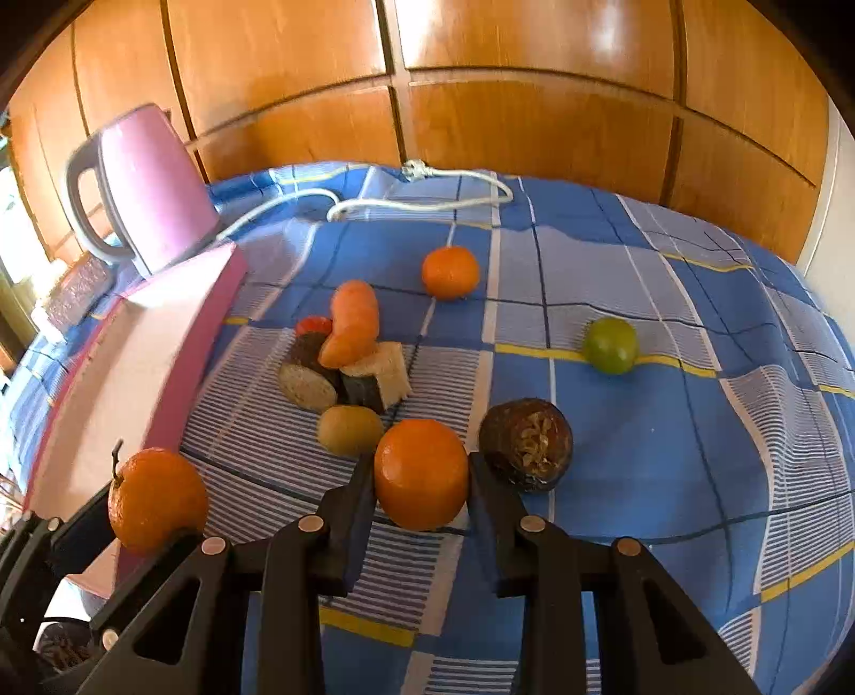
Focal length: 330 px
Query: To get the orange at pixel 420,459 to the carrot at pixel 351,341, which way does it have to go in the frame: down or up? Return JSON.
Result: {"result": "up"}
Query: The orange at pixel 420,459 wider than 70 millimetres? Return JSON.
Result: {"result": false}
